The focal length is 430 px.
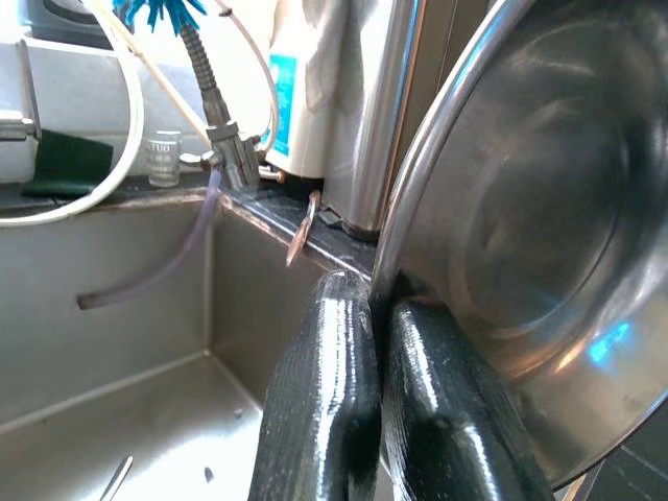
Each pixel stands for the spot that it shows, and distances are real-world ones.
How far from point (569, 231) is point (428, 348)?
0.11 m

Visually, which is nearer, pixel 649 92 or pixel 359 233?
pixel 649 92

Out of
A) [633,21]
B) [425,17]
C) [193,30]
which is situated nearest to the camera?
[633,21]

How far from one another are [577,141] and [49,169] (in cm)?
44.8

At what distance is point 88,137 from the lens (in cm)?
41.6

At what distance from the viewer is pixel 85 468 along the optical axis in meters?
0.40

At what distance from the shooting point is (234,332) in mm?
500

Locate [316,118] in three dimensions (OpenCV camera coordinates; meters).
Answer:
(-0.022, -0.138, 0.436)

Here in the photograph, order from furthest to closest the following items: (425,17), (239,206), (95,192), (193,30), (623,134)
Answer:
(239,206) → (95,192) → (425,17) → (193,30) → (623,134)

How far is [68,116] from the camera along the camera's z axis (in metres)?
0.40

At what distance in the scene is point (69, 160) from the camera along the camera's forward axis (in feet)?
1.34

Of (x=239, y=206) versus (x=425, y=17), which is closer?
(x=425, y=17)

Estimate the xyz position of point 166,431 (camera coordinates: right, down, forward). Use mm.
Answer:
(-186, 197, 448)

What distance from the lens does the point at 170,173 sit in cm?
45.9

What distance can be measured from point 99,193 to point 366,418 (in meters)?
0.41

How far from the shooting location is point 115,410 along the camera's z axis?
1.507ft

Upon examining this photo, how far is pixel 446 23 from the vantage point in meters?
0.35

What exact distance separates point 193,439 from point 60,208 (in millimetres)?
269

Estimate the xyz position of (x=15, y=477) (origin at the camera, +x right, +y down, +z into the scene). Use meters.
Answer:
(-0.297, 0.210, 0.382)

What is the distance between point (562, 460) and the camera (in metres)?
0.16

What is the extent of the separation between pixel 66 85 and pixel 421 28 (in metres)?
0.33

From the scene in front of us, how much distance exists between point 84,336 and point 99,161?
0.608 feet

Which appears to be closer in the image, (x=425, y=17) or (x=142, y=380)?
(x=425, y=17)
